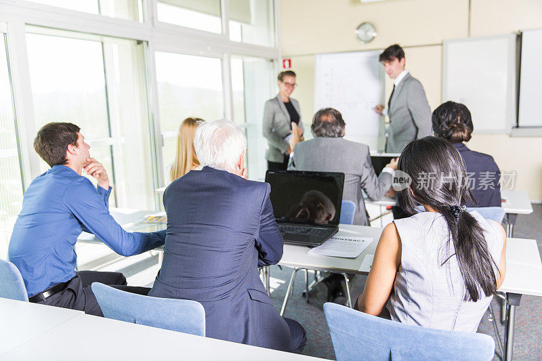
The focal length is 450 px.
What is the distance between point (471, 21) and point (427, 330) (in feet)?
18.2

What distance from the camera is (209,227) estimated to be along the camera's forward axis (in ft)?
5.06

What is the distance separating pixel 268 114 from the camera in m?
5.31

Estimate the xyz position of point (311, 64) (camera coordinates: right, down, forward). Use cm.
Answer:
(60, -173, 666)

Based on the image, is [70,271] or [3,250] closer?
[70,271]

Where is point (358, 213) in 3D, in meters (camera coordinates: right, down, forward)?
(0.60, 0.22, 3.03)

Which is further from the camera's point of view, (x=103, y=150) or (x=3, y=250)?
(x=103, y=150)

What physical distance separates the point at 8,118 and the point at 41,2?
86 cm

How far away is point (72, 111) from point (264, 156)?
3273mm

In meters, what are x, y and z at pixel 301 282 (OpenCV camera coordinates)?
(0.25, 0.82, 3.56)

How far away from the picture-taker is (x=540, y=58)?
5.34 m

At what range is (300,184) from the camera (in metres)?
2.48

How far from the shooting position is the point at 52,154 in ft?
6.88

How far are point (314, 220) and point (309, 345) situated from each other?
72 centimetres

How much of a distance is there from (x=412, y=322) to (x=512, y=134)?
512cm

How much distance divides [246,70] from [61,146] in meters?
4.15

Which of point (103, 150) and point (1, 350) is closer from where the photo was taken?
point (1, 350)

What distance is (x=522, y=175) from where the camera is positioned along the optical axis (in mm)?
5754

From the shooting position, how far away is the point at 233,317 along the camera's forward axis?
156 centimetres

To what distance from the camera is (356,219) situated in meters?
3.03

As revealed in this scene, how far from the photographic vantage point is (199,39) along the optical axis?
15.8 feet

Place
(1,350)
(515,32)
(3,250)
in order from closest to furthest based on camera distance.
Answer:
(1,350), (3,250), (515,32)

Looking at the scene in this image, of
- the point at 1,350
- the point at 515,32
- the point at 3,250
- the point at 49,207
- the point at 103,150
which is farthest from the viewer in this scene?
the point at 515,32
